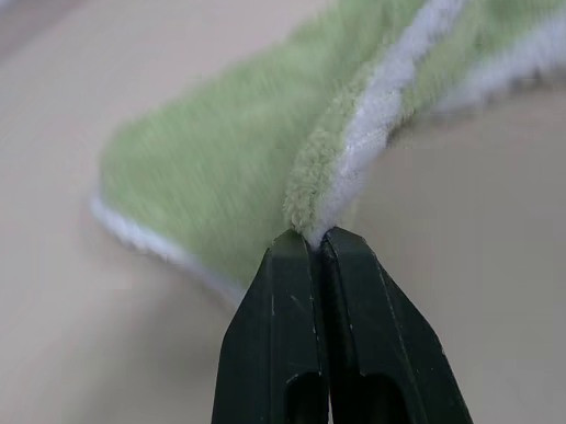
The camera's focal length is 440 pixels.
Query: Given the spot at (351,301) and the spot at (154,253), return the one farther from the camera. Answer in JSON.
Result: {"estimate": "spot at (154,253)"}
Query: How far does the camera sit from the spot at (338,168) in inches? Answer in JSON.
Result: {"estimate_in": 3.7}
Query: Tell me which of the spot at (512,132) and the spot at (350,282) sits nearer to the lens. Answer in JSON.
Result: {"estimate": "spot at (350,282)"}
Query: how far away is the spot at (338,168) from the spot at (423,354)
Give it in inches. Answer in JSON.
Result: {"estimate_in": 1.7}
Query: What is the depth value of the spot at (423,354) in inches? Answer in JSON.
Result: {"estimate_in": 2.5}
Query: Please give distance of the spot at (300,293) from the spot at (350,282). Give it in inches. Answer in JSON.
Result: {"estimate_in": 0.3}
Query: What's the depth to the spot at (300,293) in inches? Answer in JSON.
Result: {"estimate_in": 2.8}
